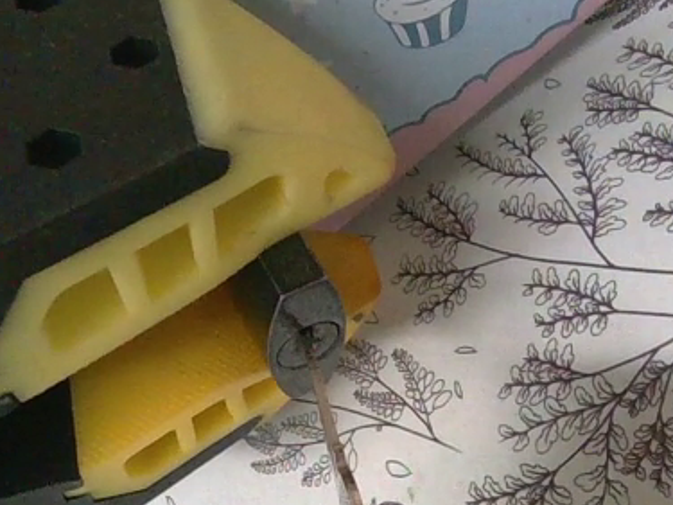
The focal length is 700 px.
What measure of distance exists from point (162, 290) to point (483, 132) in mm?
96

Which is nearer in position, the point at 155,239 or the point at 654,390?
the point at 155,239

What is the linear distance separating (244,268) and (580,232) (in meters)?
0.066

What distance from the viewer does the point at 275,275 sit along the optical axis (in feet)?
0.324

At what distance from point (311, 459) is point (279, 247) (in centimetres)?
7.2

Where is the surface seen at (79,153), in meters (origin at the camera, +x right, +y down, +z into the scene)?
(-0.028, -0.011, 0.078)

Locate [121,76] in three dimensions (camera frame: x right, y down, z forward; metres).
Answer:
(-0.026, -0.021, 0.085)

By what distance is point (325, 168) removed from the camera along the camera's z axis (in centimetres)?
9.5

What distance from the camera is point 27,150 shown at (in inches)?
3.02

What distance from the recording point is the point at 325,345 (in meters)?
0.110

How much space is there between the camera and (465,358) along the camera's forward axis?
138 millimetres

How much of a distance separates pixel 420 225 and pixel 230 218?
0.256 feet

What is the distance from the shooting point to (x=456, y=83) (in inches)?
5.46

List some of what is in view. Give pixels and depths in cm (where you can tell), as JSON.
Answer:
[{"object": "key", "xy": [334, 448]}, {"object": "padlock", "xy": [307, 336], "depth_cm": 10.7}]

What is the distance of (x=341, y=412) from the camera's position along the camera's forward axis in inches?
6.09

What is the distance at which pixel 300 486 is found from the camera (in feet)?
0.506

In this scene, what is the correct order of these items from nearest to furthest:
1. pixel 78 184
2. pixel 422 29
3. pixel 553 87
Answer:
pixel 78 184, pixel 422 29, pixel 553 87

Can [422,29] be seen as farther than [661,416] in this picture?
Yes
